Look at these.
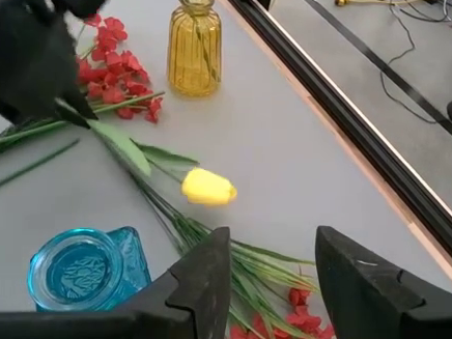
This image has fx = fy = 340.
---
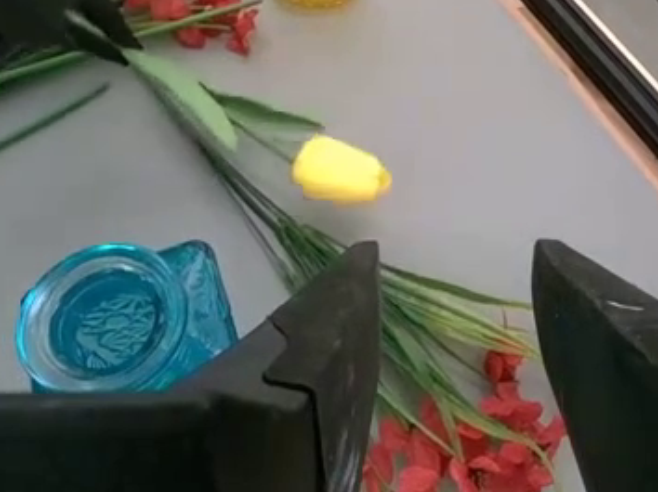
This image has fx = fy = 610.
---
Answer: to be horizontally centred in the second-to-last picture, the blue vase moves right.
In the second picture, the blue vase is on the left.
